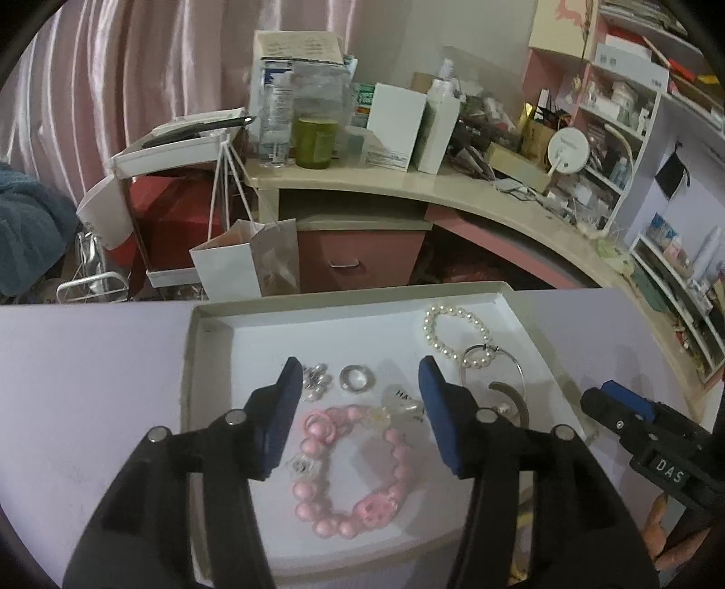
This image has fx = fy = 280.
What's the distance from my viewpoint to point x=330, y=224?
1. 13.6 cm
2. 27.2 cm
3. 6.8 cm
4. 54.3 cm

4.

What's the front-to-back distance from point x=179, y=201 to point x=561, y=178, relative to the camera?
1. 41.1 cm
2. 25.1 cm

2.

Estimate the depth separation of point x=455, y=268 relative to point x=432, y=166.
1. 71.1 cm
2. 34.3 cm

2.

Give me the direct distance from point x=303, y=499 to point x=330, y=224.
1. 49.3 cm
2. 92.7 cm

1.

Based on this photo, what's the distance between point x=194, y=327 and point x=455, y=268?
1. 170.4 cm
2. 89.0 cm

2.

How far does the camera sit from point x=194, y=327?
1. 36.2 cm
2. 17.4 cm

2.

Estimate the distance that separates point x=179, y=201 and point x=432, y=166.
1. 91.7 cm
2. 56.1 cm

2.

